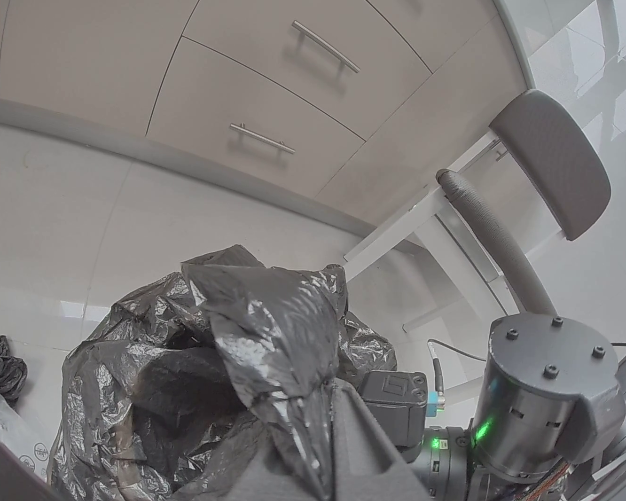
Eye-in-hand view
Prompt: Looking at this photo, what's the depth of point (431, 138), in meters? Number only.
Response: 0.583

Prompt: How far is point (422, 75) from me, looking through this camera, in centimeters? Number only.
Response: 43.0

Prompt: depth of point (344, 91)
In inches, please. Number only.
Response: 17.6

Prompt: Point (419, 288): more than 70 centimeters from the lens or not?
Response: yes

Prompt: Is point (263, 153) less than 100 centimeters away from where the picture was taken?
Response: yes

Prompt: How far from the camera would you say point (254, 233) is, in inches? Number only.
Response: 24.9

